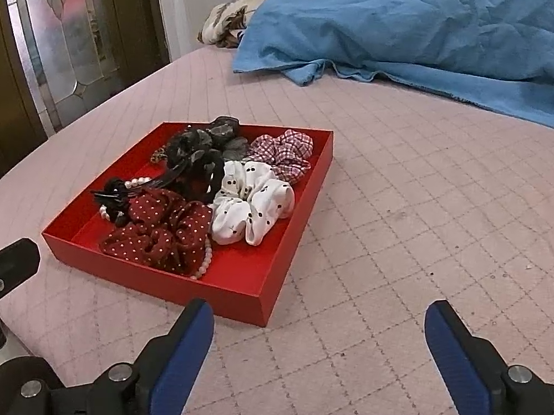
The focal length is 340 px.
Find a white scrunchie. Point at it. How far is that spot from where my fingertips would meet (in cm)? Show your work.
Where the fingertips would meet: pixel (321, 306), depth ~ 12.9 cm
White scrunchie: pixel (252, 198), depth ~ 27.8 cm
Ahead = object depth - fingertip depth = 27.8 - 12.9 = 14.9 cm
Right of the fingertips ~ -5.6 cm
Down from the fingertips ~ -4.8 cm
Distance = sqrt(ahead**2 + right**2 + down**2) = sqrt(14.9**2 + (-5.6)**2 + (-4.8)**2) = 16.6 cm
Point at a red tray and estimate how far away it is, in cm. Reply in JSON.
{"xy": [242, 281], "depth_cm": 25.5}
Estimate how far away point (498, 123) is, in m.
0.470
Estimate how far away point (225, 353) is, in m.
0.210
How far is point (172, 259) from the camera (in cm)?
23.8
